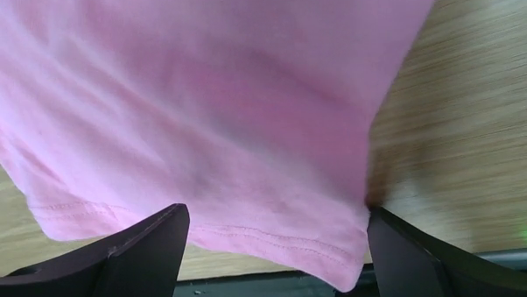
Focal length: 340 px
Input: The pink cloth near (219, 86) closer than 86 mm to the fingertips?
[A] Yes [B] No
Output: [A]
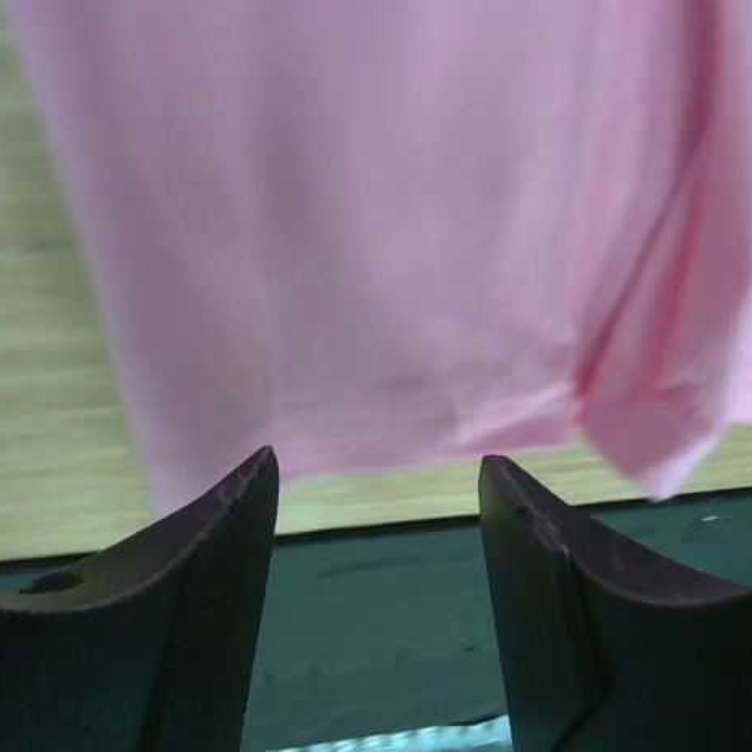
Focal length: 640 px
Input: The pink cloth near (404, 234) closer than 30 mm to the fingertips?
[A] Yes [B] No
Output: [B]
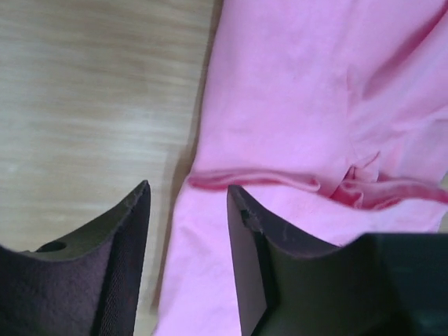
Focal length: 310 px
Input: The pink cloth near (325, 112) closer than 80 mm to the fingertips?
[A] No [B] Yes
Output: [A]
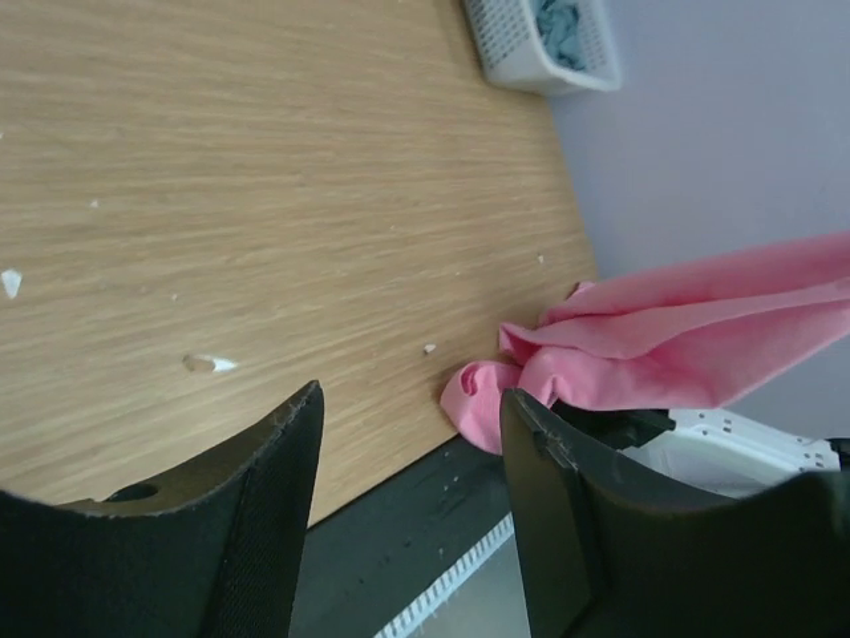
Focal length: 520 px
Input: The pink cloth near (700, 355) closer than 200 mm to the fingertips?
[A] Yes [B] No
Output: [B]
